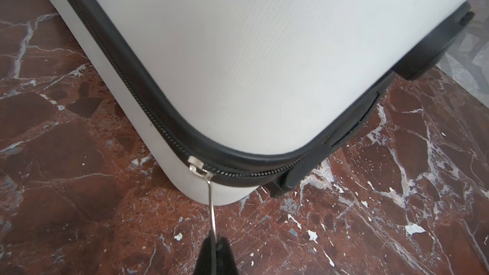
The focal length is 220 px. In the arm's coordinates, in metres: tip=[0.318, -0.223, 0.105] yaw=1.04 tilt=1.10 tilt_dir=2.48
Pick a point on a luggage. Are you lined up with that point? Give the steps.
Luggage: pixel (243, 31)
Where the gripper would land if lowered vertically: (185, 271)
Offset right in the picture ≈ -0.008 m (measured in the arm's xy plane; from this camera angle, the point appears right of the landing spot)
Offset up in the picture ≈ 0.045 m
Picture right, in the arm's axes = (cos(yaw), sin(yaw)) = (cos(1.04), sin(1.04)) = (0.506, 0.862)
Picture up, in the arm's axes = (-sin(yaw), cos(yaw)) = (-0.862, 0.506)
Move = offset right × picture right + offset up × picture up = -0.008 × (0.506, 0.862) + 0.045 × (-0.862, 0.506) = (-0.043, 0.016) m
Goal = tip + move = (0.318, -0.223) + (-0.043, 0.016) = (0.275, -0.207) m
Distance to move = √((-0.043)² + 0.016²) = 0.046 m
Lined up (within 0.02 m)? 0.046 ≥ 0.02, so no
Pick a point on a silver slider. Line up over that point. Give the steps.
Silver slider: pixel (196, 167)
Where the gripper would land if lowered vertically: (185, 271)
Offset right in the picture ≈ -0.011 m (measured in the arm's xy plane; from this camera angle, the point appears right of the landing spot)
Offset up in the picture ≈ 0.034 m
Picture right, in the arm's axes = (cos(yaw), sin(yaw)) = (cos(1.04), sin(1.04)) = (0.506, 0.862)
Picture up, in the arm's axes = (-sin(yaw), cos(yaw)) = (-0.862, 0.506)
Move = offset right × picture right + offset up × picture up = -0.011 × (0.506, 0.862) + 0.034 × (-0.862, 0.506) = (-0.035, 0.008) m
Goal = tip + move = (0.318, -0.223) + (-0.035, 0.008) = (0.283, -0.215) m
Distance to move = √((-0.035)² + 0.008²) = 0.036 m
Lined up before moving (within 0.02 m)? 0.036 ≥ 0.02, so no
